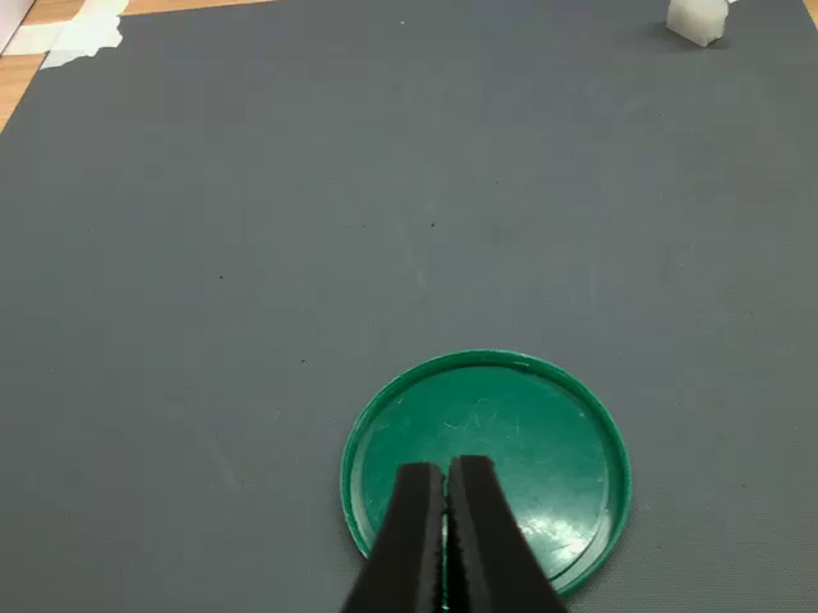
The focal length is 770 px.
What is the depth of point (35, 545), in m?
0.250
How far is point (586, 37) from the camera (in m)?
0.379
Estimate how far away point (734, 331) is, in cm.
26.3
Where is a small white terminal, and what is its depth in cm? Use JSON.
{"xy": [699, 19], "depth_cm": 35.8}
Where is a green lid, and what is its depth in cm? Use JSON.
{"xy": [511, 428], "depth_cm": 24.7}
